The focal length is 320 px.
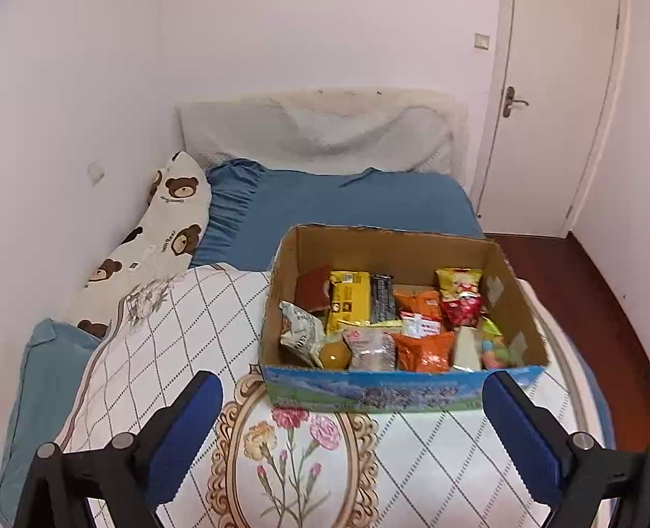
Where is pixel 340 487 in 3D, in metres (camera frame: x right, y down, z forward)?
(0.013, 0.262, 0.307)

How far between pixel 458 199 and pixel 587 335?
1064 mm

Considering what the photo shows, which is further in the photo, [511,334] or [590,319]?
[590,319]

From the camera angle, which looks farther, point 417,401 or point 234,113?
point 234,113

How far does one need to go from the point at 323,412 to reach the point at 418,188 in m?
1.309

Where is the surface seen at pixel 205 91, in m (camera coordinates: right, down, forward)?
(-0.665, -0.937, 1.466)

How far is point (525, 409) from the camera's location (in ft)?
0.237

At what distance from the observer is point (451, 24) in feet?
3.773

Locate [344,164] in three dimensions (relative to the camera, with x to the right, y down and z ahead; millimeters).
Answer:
(99, -521, 1618)

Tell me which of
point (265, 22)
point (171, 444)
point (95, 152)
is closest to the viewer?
point (171, 444)

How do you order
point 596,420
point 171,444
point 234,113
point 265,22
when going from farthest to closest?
1. point 234,113
2. point 265,22
3. point 596,420
4. point 171,444

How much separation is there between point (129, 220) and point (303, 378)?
1270 mm

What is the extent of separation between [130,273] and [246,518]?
1.017 metres

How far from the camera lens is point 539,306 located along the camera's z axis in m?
0.495

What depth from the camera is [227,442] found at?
0.347 meters

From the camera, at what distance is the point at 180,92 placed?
57.42 inches

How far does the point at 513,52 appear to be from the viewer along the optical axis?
1.172 m

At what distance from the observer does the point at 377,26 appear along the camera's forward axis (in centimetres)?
121.3

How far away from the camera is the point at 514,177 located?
5.474ft

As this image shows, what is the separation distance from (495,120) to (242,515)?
1.916 m

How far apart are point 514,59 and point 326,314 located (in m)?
1.682

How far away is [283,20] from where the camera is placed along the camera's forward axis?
1217 millimetres

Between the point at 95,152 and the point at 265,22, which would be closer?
the point at 95,152
